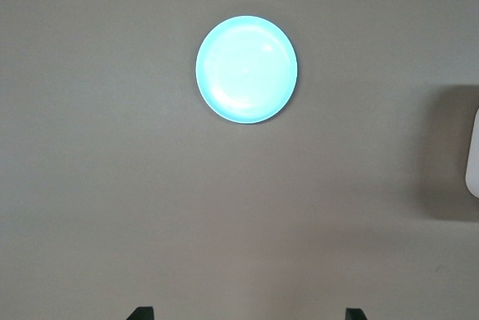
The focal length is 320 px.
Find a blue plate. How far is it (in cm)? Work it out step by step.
Location: (245, 58)
Edges: (209, 106), (283, 32)
Size in pixels = sqrt((283 - 209)^2 + (106 - 32)^2) = 105 px
Real size: about 18.7 cm
Depth = focal length * real size / size in pixels = 320 * 18.7 / 105 = 57.0 cm
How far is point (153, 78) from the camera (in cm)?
61.3
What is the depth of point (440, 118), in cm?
60.8
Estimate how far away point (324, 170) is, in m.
0.64
